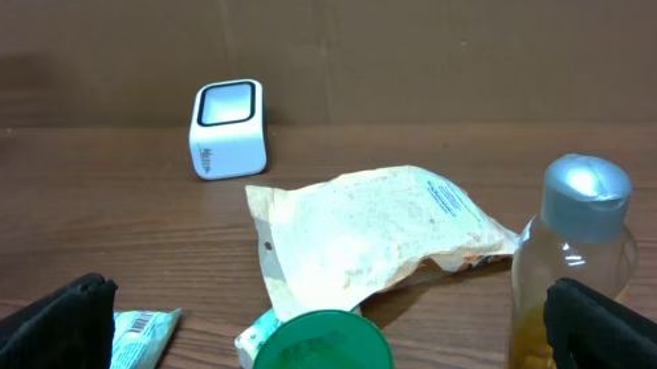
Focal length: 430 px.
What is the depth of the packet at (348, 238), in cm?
35.6
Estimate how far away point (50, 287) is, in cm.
38.2
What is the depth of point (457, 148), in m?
0.54
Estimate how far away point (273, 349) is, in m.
0.20
